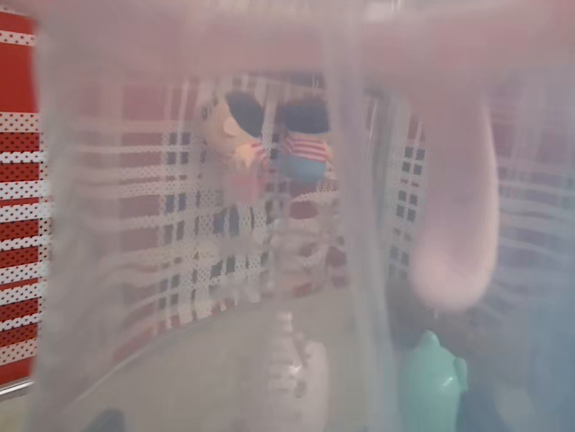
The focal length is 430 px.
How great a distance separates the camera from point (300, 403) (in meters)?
0.26

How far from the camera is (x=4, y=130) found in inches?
18.93

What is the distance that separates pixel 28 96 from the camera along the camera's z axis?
0.48 meters

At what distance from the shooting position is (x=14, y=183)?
506mm

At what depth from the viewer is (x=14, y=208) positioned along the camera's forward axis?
1.692ft

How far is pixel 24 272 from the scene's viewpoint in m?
0.55

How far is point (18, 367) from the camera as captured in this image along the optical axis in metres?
0.58
